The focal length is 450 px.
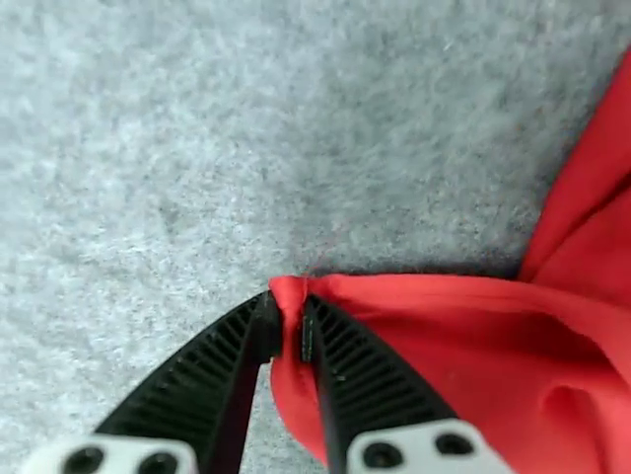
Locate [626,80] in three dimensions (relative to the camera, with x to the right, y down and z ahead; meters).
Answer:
(0.079, -0.037, 0.110)

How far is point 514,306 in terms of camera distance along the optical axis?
4.96 inches

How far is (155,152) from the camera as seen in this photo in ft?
0.41

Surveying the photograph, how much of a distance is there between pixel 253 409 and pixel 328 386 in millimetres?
82

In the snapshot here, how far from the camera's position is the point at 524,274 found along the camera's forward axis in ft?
0.45

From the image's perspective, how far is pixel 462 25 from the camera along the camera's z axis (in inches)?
4.48

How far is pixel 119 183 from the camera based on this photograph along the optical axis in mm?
128

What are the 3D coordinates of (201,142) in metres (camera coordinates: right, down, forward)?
(-0.028, -0.024, 0.123)

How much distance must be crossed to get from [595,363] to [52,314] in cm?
16.4

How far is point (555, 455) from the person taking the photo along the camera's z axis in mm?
137

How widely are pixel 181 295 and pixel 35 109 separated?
0.07 m

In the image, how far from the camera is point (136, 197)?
0.13 meters

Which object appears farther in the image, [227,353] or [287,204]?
[287,204]

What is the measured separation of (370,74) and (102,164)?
7.7cm

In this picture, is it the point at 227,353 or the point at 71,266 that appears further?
the point at 71,266

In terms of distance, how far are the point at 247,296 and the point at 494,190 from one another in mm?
81

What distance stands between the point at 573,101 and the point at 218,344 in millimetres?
111

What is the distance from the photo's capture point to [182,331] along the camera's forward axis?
14.9 centimetres

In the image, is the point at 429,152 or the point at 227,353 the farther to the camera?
the point at 429,152

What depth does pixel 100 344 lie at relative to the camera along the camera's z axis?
0.15m

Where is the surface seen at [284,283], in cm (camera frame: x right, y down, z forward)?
(-0.6, 1.5, 12.8)
